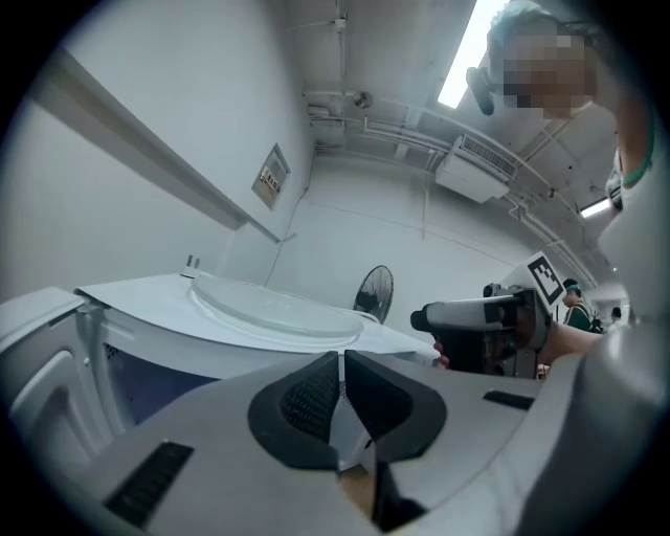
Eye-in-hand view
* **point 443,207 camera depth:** 77.6 in
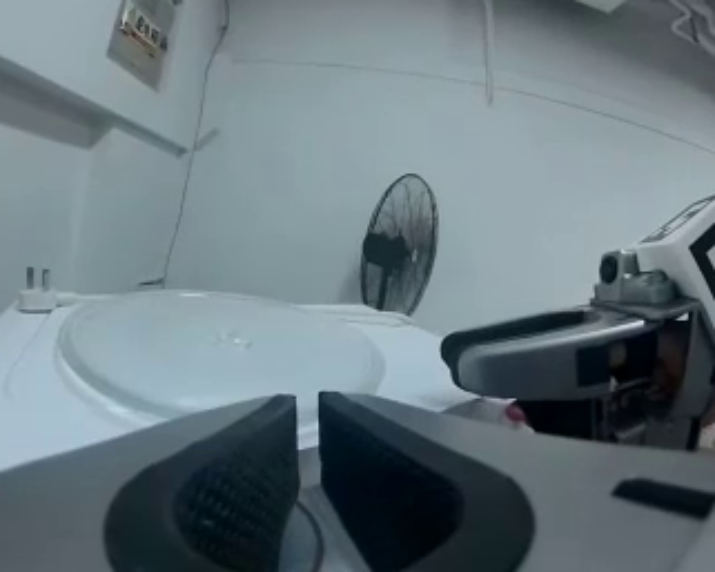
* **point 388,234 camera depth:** 67.4 in
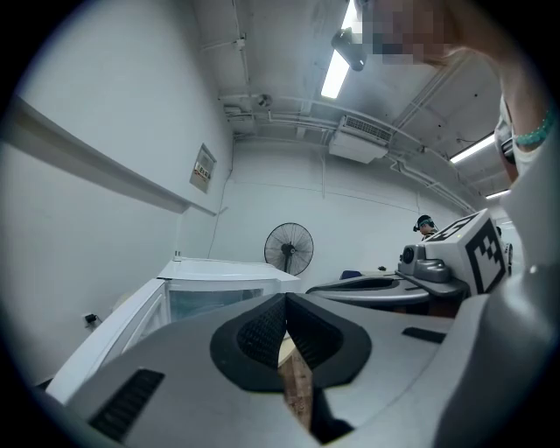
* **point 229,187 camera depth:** 85.8 in
